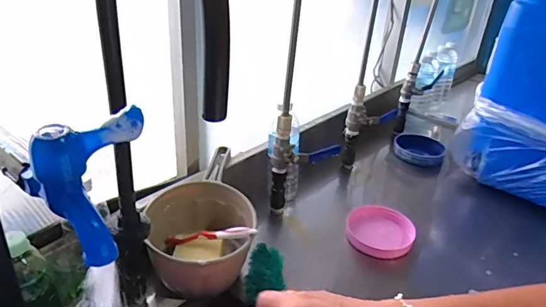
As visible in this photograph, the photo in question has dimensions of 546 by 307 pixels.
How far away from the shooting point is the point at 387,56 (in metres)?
1.273

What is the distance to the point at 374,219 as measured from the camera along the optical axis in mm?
824

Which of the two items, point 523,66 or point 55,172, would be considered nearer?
point 55,172

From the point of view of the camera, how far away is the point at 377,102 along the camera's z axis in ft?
3.977

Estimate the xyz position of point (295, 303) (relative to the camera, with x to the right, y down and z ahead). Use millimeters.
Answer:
(20, 136, 395)

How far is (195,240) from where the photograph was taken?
0.702m

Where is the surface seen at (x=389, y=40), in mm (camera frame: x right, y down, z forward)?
(335, -324, 1255)

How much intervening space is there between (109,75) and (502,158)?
0.800 m

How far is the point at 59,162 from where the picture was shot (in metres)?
0.258

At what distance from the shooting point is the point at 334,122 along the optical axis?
103.9 centimetres

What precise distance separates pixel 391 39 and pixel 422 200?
49.2 centimetres

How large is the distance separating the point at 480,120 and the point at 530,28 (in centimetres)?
19.7

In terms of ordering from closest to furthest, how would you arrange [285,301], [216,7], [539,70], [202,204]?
[216,7], [285,301], [202,204], [539,70]

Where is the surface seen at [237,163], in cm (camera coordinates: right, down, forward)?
(-6.8, 2.0, 84.2)

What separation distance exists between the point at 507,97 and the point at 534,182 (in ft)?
0.612

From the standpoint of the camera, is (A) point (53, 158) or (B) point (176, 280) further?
(B) point (176, 280)

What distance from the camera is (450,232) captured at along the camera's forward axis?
999 mm

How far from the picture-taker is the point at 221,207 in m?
0.740

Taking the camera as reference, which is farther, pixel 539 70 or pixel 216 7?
pixel 539 70

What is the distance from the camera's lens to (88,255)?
26.8 cm

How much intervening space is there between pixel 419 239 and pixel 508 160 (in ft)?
0.852

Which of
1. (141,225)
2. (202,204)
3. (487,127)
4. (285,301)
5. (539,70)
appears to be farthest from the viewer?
(487,127)

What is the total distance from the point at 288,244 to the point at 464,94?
99.1cm
